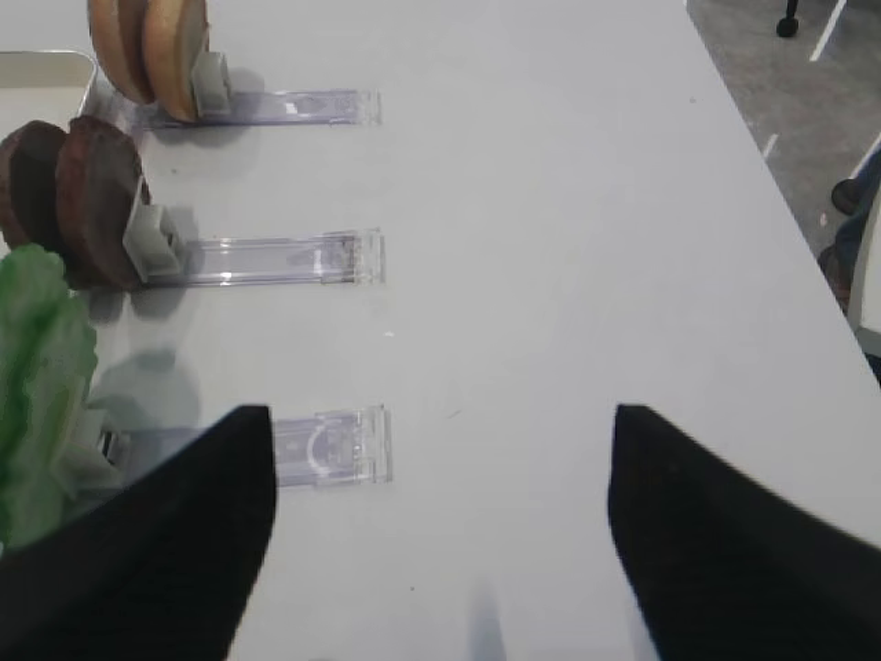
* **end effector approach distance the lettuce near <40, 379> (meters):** 0.11
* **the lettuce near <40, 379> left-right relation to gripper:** left
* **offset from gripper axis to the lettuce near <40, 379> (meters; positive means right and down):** -0.14, 0.04
